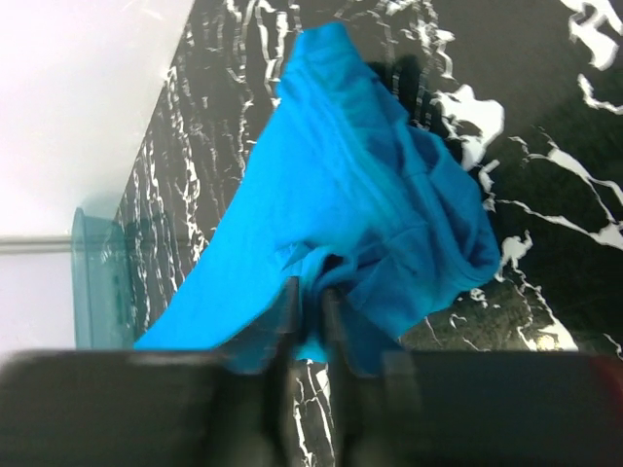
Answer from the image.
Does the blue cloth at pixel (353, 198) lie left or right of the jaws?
right
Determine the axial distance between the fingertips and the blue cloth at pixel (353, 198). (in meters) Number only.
0.040
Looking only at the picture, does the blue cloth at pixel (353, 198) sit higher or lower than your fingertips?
higher
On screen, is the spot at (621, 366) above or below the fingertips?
below
